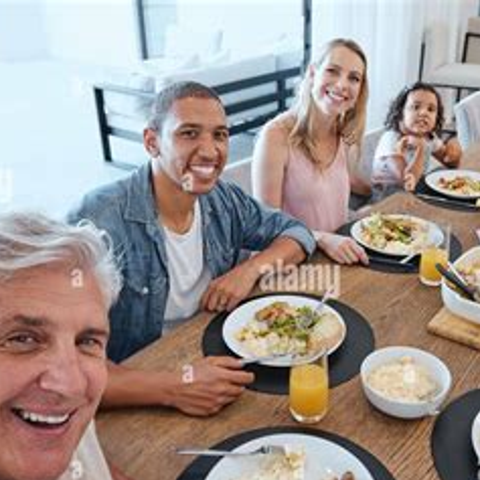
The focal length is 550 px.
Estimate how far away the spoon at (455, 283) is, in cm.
110.3
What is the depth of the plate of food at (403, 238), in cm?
146.6
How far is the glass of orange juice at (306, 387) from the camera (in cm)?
83.9
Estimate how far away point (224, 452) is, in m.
0.77
